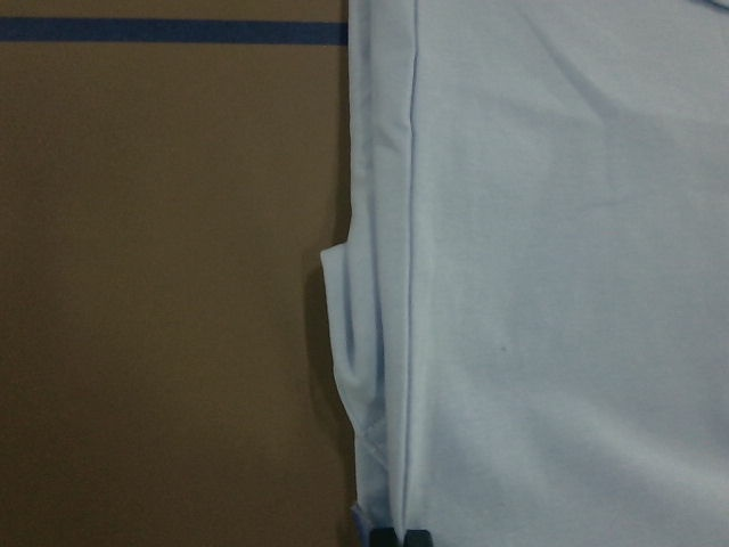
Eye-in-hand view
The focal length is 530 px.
As the crow flies, the surface at <432, 234> to the surface at <183, 302> is 9cm.
Relative to the camera, the surface at <477, 383> sits at a depth of 18cm.
Of the surface at <183, 302> and the surface at <679, 210>, the more remote from the camera is the surface at <679, 210>.
Relative to the camera, the surface at <432, 234> sits at a depth of 19cm.
In camera coordinates, the surface at <404, 83> has a depth of 20cm.
The surface at <105, 419> is at a depth of 16cm.
